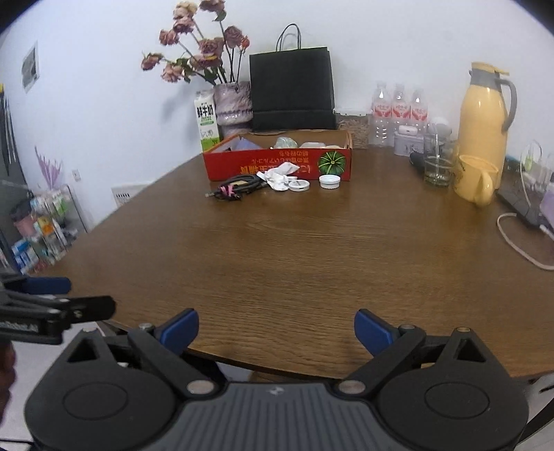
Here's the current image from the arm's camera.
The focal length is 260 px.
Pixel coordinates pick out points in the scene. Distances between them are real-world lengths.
measured distance the point at column 353, row 40 to the point at column 286, row 169 = 22.0 inches
which farther the point at column 111, row 309 vs the point at column 253, row 31 = The point at column 253, row 31
depth reading for the point at column 353, row 40 = 23.3 inches
the point at column 215, row 120 camera distance = 31.9 inches
the point at column 286, row 169 camera range = 20.0 inches
